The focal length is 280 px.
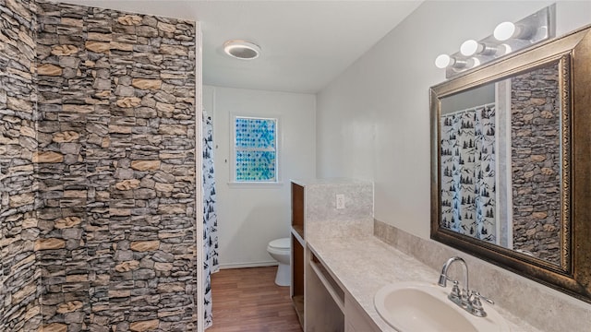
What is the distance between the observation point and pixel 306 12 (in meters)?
1.74

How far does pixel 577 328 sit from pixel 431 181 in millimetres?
822

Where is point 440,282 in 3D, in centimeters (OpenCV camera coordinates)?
(63, 51, 120)

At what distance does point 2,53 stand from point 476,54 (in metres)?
2.31

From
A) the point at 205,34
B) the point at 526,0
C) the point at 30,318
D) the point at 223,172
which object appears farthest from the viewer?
the point at 223,172

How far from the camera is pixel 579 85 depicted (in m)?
0.89

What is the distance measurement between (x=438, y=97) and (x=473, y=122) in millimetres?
282

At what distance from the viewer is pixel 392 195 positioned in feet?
6.43

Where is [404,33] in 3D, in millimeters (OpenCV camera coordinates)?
(724, -876, 1820)

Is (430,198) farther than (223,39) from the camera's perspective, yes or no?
No

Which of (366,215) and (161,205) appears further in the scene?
(366,215)

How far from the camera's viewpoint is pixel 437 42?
1.55 meters

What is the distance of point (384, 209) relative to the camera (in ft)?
6.78

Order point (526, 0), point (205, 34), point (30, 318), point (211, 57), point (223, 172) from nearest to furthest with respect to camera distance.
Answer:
1. point (526, 0)
2. point (30, 318)
3. point (205, 34)
4. point (211, 57)
5. point (223, 172)

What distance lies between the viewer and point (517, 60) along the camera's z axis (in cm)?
108

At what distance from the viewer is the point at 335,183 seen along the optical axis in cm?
229

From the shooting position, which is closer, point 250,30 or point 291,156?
point 250,30

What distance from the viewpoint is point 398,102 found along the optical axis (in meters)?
1.89

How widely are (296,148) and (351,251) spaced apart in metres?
2.07

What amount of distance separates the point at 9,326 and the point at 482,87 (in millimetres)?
2618

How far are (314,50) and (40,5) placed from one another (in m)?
1.83

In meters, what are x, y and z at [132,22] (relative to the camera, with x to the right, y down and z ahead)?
(-1.07, -0.94, 1.80)

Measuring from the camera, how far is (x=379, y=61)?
213cm
